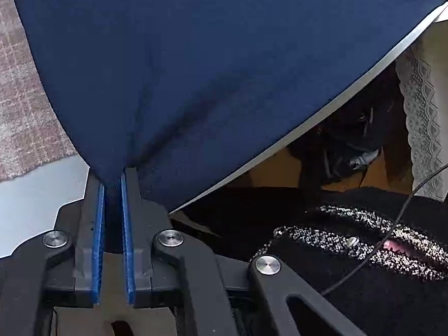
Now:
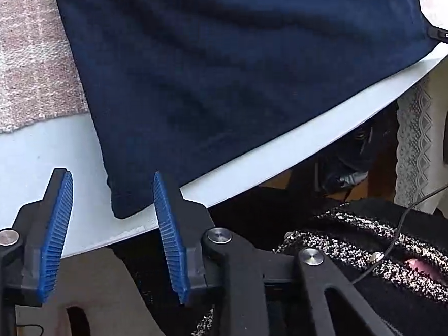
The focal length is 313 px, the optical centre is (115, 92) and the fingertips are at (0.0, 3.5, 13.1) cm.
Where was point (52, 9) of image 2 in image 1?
[35, 89]
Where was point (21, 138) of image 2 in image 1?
[29, 179]
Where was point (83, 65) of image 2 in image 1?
[67, 120]
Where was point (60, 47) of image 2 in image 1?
[45, 114]
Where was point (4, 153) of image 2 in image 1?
[20, 190]
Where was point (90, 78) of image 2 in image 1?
[74, 126]
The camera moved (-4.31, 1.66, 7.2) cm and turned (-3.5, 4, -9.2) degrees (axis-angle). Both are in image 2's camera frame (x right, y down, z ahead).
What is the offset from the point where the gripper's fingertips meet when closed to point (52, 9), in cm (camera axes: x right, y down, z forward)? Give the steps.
Match in image 1: (35, 89)
Lens distortion: small
Without the rotation = (35, 89) rotated by (3.5, -4, 9.2) degrees = (14, 55)
Shift in y = 55 - 9 = 46 px
Pixels from centre = 55 - 92 = -37 px
Depth = (focal length * move down - pixels from centre * move ahead) / shift = (313 * 1.66 - (-37) * 7.2) / 46 = (519.58 - (-266.4)) / 46 = 785.98 / 46 = 17.1 cm
Right of the camera ≈ -3.6 cm
Down from the camera ≈ -4.7 cm
From the fingertips = (right, down, depth) - fingertips = (-3.6, -4.7, 17.1) - (0.0, 3.5, 13.1) = (-3.6, -8.2, 4.0) cm
Between the fingers? no
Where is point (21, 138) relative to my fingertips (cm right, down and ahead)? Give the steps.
Match in image 1: (29, 179)
Lens distortion: too large to triangulate
Depth ≈ 15.9 cm
Right of the camera ≈ -5.0 cm
Down from the camera ≈ 2.4 cm
From the fingertips = (right, down, depth) - fingertips = (-5.0, 2.4, 15.9) - (0.0, 3.5, 13.1) = (-5.0, -1.1, 2.8) cm
Between the fingers? no
